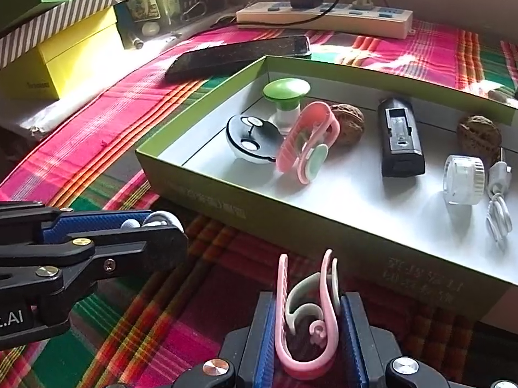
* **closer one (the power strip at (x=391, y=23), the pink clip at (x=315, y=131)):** The pink clip
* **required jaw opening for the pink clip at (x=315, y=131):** 2.7 cm
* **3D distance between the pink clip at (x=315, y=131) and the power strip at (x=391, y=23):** 28.2 cm
